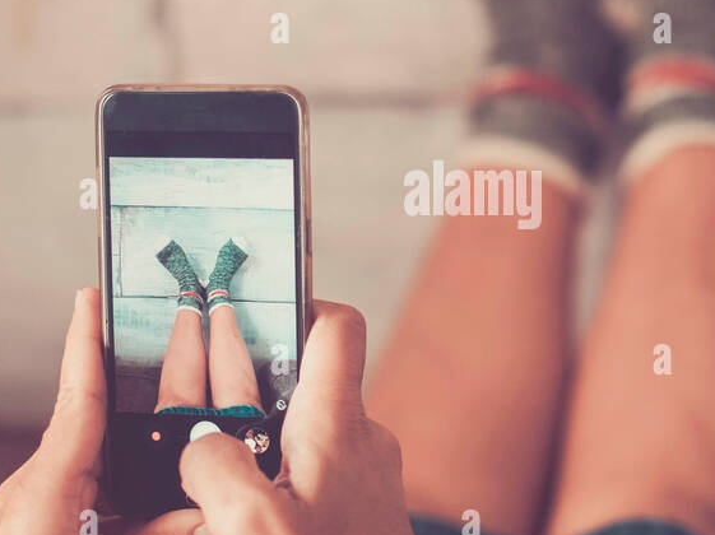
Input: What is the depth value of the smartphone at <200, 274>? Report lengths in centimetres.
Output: about 37.2 cm
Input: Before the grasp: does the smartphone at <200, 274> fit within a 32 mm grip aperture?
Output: no
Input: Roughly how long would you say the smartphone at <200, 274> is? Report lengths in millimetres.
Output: about 135 mm
